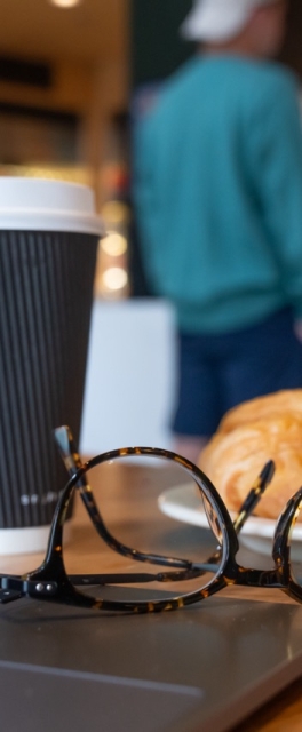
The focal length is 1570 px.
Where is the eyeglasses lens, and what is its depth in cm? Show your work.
Pixel: (144, 528)
Opposite edges: (74, 507), (221, 553)
Apparent span = sqrt((221 - 74)^2 + (553 - 507)^2) = 154 px
Actual span ≈ 4.7 cm
Distance = focal length * actual span / apparent span = 1570 * 4.7 / 154 = 47.9 cm
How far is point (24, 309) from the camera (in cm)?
44.9
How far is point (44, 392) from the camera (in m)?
0.456
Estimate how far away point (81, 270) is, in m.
0.463
